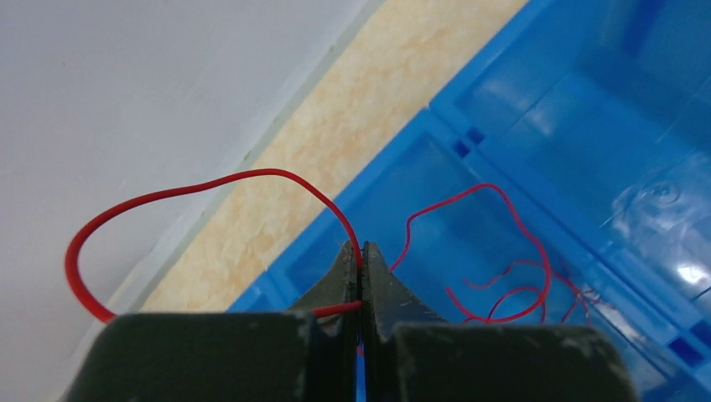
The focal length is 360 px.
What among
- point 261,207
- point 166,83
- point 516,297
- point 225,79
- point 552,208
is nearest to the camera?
point 552,208

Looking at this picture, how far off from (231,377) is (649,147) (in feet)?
1.054

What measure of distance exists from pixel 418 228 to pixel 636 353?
172 mm

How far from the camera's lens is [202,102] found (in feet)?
1.241

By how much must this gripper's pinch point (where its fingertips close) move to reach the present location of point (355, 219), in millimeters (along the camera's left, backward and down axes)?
(4, -98, -7)

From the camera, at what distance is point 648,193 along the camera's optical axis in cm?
25.5

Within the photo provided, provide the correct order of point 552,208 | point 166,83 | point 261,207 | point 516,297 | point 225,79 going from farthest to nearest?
point 261,207 → point 225,79 → point 166,83 → point 516,297 → point 552,208

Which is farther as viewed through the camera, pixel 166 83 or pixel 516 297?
pixel 166 83

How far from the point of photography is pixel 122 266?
1.508ft

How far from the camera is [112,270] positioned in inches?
17.80

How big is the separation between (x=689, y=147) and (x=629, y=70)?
71mm

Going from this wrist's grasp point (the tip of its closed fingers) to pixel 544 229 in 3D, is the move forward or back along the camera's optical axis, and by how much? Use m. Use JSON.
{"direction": "forward", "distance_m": 0.031}

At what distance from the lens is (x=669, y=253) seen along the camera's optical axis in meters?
0.243

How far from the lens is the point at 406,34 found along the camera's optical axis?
1.212 feet

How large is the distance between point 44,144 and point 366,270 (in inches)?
13.57

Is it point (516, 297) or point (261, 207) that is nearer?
point (516, 297)

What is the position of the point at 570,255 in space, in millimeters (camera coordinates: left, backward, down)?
(-101, -174, 26)

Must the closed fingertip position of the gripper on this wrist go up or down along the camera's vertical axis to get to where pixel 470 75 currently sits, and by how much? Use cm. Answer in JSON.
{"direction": "up", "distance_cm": 9.3}

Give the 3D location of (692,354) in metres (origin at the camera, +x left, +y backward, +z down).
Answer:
(-0.138, -0.149, 0.064)

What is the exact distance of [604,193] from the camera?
0.266 meters

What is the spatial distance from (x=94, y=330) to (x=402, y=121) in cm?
49.6

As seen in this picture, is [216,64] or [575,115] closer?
[575,115]

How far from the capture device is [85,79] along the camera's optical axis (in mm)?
294

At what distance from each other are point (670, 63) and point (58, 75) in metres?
0.449

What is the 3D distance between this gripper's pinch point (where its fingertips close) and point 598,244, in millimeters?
114

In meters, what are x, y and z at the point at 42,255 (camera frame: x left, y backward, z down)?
(0.333, -0.373, 0.057)

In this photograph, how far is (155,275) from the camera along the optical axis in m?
0.471
